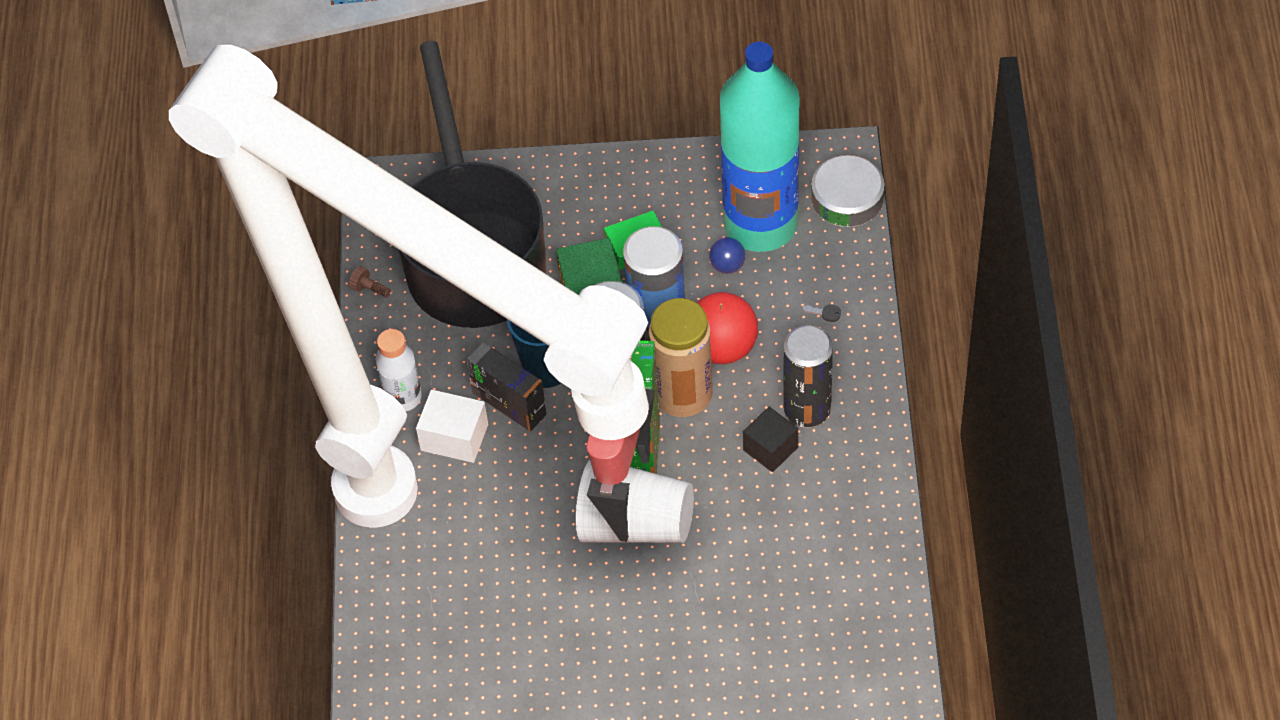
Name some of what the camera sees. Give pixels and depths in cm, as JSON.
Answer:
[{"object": "bottle", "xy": [398, 369], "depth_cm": 302.3}, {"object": "cup", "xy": [646, 510], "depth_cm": 274.0}]

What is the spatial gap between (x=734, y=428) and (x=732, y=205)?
26.6cm

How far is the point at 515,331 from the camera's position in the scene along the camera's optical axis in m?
3.057

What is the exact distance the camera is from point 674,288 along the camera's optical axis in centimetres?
307.4

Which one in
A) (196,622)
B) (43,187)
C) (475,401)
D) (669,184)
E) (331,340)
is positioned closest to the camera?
(331,340)

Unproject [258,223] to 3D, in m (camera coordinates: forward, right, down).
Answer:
(2.597, -0.363, -0.130)

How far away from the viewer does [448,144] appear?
10.403 ft

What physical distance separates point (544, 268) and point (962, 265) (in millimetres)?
1080

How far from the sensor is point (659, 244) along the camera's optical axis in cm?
305.3

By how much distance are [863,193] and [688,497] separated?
576 millimetres

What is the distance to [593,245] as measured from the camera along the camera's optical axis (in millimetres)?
3158

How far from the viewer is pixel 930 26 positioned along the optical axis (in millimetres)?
4324

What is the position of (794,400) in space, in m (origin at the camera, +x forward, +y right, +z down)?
(3.014, 0.170, 0.045)

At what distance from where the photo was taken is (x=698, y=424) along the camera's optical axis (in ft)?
10.057

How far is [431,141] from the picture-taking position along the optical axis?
424.2cm

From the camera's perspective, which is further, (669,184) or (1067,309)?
(1067,309)

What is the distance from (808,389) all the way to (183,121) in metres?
0.823

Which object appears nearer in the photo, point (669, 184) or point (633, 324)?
point (633, 324)
